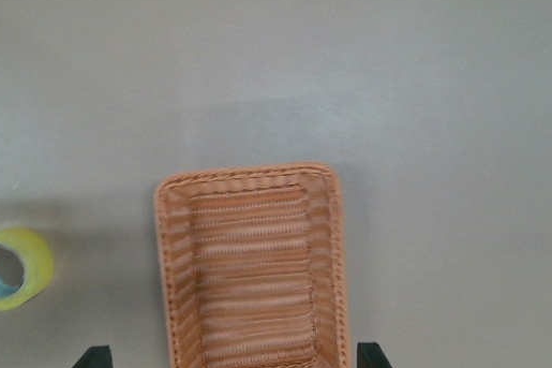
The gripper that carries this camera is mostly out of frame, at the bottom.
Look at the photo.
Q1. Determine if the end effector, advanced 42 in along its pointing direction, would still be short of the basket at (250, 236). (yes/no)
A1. no

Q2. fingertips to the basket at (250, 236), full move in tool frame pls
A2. left 0.2 in, down 1.8 in, forward 17.4 in

